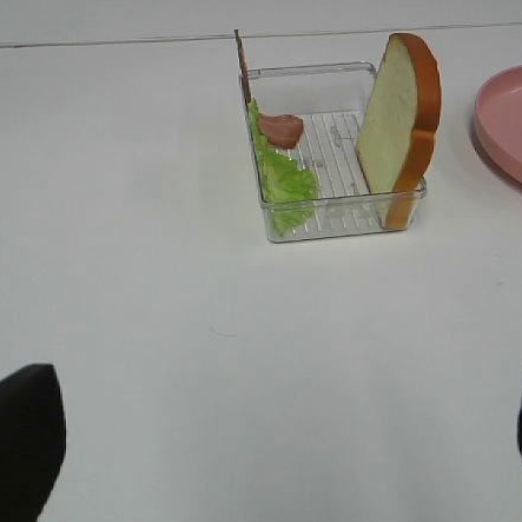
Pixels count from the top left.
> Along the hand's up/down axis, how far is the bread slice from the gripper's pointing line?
8 millimeters up
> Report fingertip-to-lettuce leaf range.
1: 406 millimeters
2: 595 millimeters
1
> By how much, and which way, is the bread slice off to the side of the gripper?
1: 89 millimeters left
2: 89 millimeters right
2
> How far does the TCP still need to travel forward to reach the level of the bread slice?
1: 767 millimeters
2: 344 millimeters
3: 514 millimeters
2
